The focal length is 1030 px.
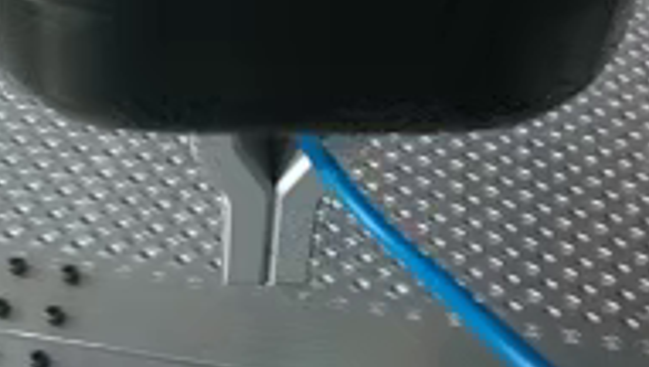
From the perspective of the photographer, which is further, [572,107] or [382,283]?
[572,107]

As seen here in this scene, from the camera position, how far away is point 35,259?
556 mm

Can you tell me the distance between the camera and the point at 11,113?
64.7 cm

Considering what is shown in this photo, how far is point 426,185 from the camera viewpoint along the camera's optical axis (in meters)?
0.635

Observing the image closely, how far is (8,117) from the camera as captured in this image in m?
0.644

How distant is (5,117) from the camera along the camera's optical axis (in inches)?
25.36

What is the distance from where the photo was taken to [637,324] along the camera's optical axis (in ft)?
1.862

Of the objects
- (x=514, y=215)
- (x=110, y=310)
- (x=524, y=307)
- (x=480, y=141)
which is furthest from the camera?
(x=480, y=141)

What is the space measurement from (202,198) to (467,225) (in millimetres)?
154

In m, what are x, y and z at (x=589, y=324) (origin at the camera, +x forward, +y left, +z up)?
(0.564, -0.138, -0.074)

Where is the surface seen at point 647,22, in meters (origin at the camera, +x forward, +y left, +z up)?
(0.789, -0.231, 0.116)

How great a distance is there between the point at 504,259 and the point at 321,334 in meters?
0.121

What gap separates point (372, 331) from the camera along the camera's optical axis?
1.784 ft

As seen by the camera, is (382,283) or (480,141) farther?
(480,141)

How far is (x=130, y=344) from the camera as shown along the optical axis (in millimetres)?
519

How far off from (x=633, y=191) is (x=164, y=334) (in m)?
0.300

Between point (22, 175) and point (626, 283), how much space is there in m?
0.351
